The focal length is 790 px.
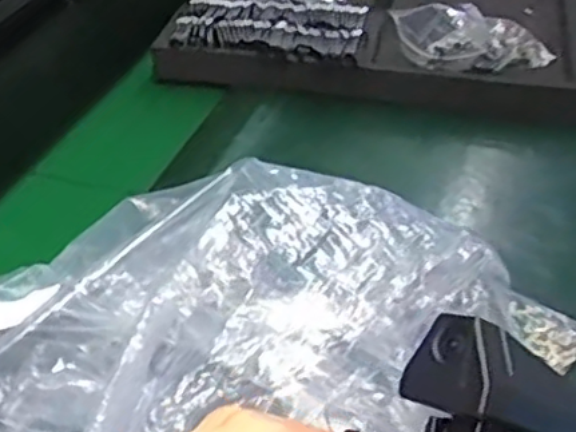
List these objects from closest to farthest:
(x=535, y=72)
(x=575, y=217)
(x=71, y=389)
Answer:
1. (x=71, y=389)
2. (x=575, y=217)
3. (x=535, y=72)

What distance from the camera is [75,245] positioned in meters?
0.513

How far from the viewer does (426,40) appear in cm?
83.4

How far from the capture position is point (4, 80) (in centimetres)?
92.8

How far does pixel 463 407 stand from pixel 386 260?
0.130 m

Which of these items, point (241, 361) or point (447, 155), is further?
point (447, 155)

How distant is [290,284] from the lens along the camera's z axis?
1.157ft

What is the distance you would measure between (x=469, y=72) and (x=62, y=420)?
20.74 inches

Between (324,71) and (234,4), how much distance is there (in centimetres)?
15.3

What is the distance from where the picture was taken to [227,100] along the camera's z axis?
809mm

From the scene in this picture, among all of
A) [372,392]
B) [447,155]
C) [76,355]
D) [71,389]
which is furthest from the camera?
[447,155]

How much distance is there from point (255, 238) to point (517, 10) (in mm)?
753

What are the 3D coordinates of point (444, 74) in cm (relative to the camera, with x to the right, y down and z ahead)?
(15.2, -13.8, 78.0)

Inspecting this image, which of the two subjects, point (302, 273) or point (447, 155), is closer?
point (302, 273)

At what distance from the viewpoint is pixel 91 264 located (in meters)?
0.515

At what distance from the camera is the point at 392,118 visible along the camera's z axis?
778 mm

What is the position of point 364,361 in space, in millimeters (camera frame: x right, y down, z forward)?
(32, 62, 342)

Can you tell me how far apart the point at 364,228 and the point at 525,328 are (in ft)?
0.764

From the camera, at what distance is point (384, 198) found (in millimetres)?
389

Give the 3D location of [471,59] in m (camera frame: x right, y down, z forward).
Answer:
(0.177, -0.152, 0.776)

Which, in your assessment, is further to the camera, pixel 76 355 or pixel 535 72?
pixel 535 72

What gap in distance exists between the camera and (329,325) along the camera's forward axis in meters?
0.349

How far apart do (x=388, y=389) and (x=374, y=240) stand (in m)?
0.069
